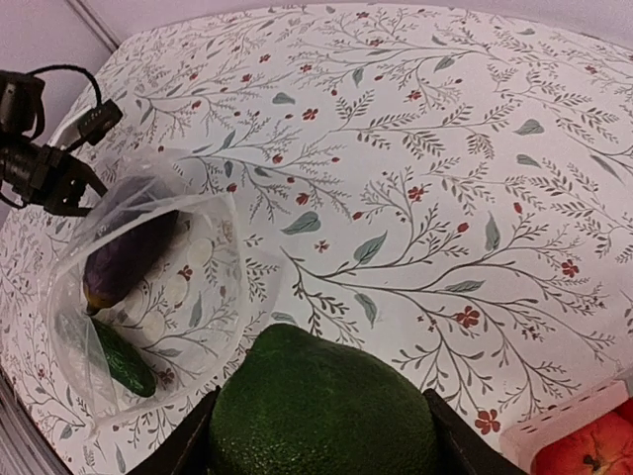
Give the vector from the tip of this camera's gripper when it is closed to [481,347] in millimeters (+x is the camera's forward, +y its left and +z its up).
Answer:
(111, -110, -25)

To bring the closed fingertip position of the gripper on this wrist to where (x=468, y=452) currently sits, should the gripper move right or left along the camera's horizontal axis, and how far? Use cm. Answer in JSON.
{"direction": "right", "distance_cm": 3.1}

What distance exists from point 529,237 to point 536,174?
0.196ft

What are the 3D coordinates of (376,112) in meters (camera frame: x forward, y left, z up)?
(0.309, -0.056, 0.119)

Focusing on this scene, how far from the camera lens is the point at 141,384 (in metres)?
0.236

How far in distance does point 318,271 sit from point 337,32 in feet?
1.037

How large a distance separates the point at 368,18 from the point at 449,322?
38.4cm

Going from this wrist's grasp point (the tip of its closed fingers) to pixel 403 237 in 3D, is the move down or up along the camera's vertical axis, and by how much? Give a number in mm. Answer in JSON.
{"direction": "up", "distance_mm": 51}

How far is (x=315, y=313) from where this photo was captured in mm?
249

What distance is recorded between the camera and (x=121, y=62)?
56.9 cm

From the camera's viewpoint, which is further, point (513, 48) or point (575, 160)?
point (513, 48)

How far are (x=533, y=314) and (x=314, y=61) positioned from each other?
0.348 m

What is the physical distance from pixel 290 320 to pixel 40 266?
0.415 metres

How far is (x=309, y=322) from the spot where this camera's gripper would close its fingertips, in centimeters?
15.4

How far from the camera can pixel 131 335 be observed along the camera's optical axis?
0.943 feet

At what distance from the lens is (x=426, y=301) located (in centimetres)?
22.9

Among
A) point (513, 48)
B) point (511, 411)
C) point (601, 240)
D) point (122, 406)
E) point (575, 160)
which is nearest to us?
point (511, 411)

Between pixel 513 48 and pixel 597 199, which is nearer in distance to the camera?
pixel 597 199

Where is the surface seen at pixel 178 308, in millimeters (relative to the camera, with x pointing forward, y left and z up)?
(284, 127, -66)

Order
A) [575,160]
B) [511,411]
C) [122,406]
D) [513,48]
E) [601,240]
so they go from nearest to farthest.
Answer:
[511,411] → [601,240] → [575,160] → [122,406] → [513,48]

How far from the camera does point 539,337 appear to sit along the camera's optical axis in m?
0.194

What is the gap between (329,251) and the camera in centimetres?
26.5

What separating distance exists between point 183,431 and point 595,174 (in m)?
0.330

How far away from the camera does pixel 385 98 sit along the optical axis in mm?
313

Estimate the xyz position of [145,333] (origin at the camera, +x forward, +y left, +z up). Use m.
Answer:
(0.283, 0.164, -0.094)

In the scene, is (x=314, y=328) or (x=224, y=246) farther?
(x=224, y=246)

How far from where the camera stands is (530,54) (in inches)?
11.37
